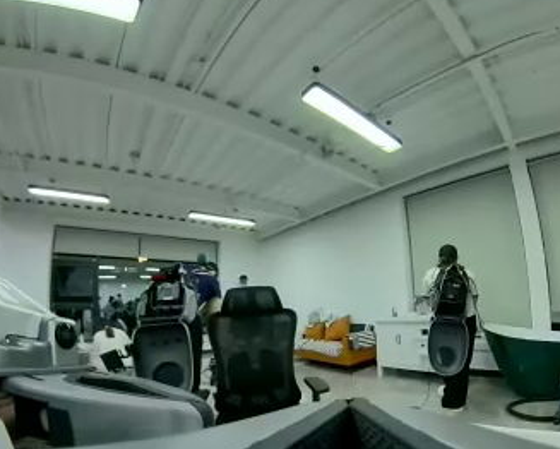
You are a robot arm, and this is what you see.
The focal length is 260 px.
1. Locate any tub and estimate the distance from the camera (cm).
column 550, row 359, 120 cm
